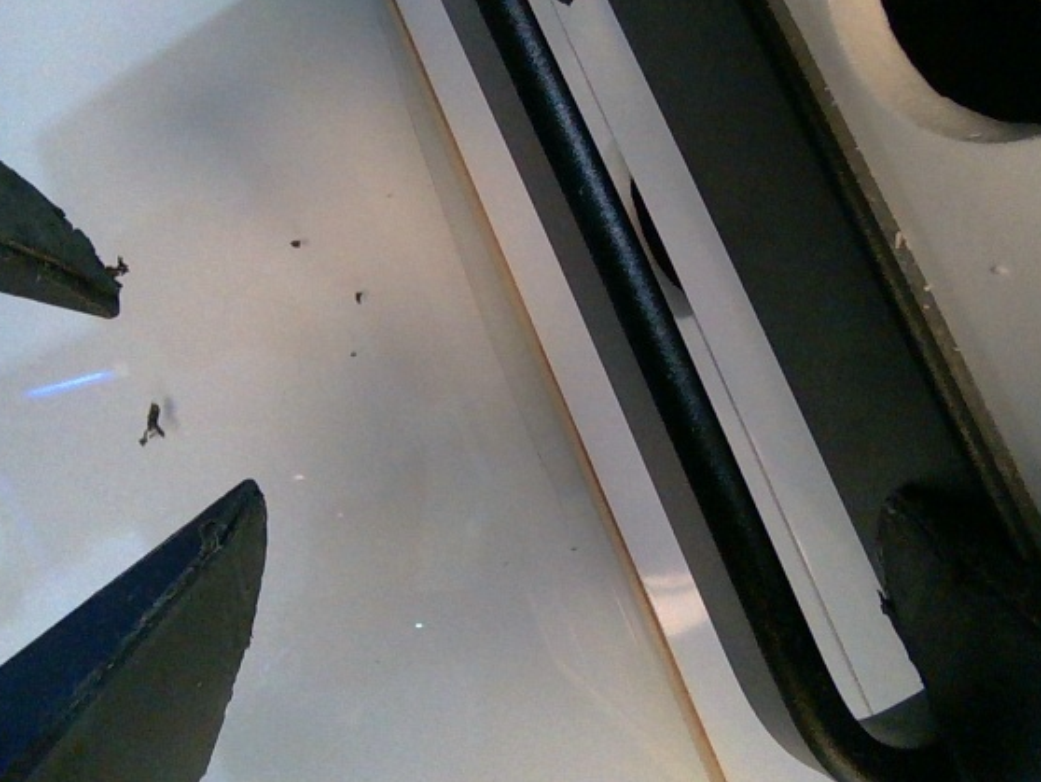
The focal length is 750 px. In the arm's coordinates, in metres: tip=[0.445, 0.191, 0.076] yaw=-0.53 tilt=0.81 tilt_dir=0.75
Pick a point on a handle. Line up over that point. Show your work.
Handle: pixel (631, 327)
Where the gripper would land: (391, 520)
Gap right in the picture: about 0.003 m
Gap up in the picture: about 0.021 m
Picture right, in the arm's axes = (cos(yaw), sin(yaw)) = (cos(-0.53), sin(-0.53)) = (0.863, -0.506)
Picture up, in the arm's axes = (-sin(yaw), cos(yaw)) = (0.506, 0.863)
Move = gap right * picture right + gap up * picture up = 0.003 * (0.863, -0.506) + 0.021 * (0.506, 0.863) = (0.013, 0.017) m
New position = tip + move = (0.445, 0.191) + (0.013, 0.017) = (0.458, 0.208) m
Length of the move = sqrt(0.013^2 + 0.017^2) = 0.021 m
Lined up to begin with (within 0.02 m)? 0.021 >= 0.02, so no
